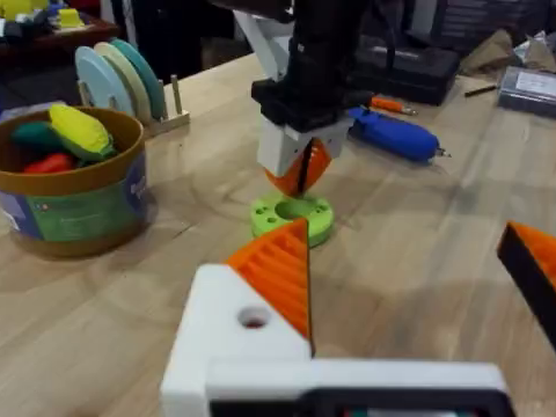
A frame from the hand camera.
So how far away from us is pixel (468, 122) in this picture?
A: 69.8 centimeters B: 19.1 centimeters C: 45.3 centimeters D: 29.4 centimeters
A: 69.8 centimeters

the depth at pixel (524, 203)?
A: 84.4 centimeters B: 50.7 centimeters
B: 50.7 centimeters

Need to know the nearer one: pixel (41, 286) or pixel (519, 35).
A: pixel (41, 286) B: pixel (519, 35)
A: pixel (41, 286)

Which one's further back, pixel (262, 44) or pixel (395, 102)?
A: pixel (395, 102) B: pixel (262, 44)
A: pixel (395, 102)

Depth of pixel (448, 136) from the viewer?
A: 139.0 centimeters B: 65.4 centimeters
B: 65.4 centimeters

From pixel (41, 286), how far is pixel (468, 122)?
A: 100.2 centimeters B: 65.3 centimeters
B: 65.3 centimeters

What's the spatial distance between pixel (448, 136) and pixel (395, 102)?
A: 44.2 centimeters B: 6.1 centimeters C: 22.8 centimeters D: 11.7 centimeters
D: 11.7 centimeters

